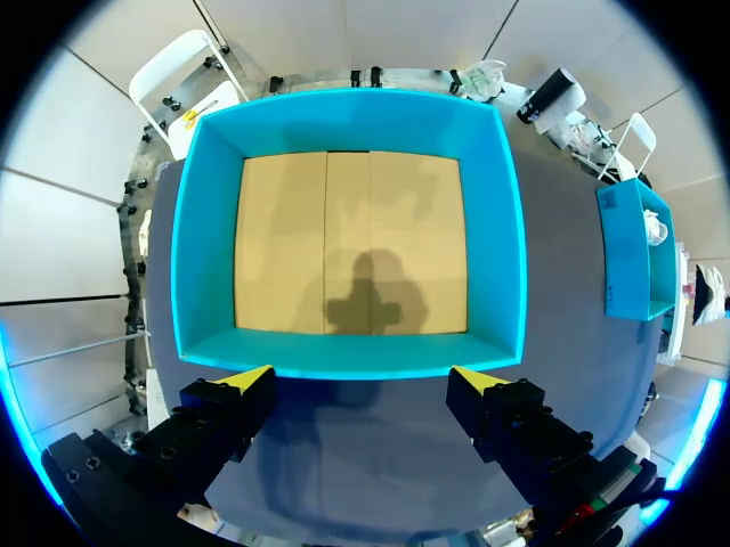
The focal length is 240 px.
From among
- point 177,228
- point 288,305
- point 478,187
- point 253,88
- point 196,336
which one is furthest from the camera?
point 253,88

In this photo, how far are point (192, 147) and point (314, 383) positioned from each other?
1.218 feet

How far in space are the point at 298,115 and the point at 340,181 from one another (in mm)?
122

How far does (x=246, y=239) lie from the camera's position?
337 millimetres

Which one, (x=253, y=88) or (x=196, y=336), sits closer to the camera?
(x=196, y=336)

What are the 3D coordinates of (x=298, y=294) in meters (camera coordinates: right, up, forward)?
(-0.093, -0.022, 0.338)

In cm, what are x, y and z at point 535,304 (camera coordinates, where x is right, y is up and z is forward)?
(30.4, -4.6, 34.5)

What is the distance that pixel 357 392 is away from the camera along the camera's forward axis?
0.342m

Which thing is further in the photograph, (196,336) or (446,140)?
(446,140)

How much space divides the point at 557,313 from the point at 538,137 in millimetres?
1619

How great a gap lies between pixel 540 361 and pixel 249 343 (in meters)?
0.486

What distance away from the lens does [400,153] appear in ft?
1.107

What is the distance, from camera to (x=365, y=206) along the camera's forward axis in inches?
13.33

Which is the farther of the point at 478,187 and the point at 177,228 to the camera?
the point at 478,187

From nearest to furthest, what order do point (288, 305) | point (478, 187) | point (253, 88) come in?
1. point (478, 187)
2. point (288, 305)
3. point (253, 88)

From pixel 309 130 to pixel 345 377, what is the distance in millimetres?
304

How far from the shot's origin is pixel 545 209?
34.6 cm

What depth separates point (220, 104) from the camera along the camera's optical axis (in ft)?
2.353

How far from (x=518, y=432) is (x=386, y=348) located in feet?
0.763

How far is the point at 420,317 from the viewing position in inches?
13.27

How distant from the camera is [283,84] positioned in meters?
1.150

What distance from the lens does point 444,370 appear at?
20.3 cm

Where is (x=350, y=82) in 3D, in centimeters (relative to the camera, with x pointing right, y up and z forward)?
(-7.8, 123.0, 113.8)
